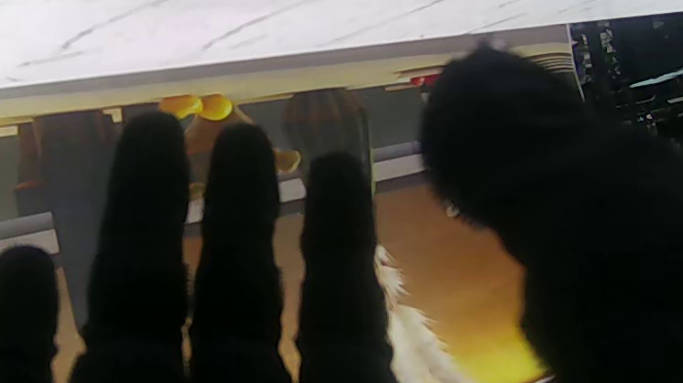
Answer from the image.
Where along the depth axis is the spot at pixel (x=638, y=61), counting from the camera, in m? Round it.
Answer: It's 2.80m away.
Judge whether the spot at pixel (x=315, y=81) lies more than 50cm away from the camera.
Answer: yes
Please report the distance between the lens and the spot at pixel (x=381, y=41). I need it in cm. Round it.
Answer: I'd say 38cm.
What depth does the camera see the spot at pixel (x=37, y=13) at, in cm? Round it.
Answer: The camera is 21cm from the spot at pixel (x=37, y=13).
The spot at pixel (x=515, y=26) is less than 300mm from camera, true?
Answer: no
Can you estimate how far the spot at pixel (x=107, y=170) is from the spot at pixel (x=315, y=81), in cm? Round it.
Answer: Somewhere around 29cm.
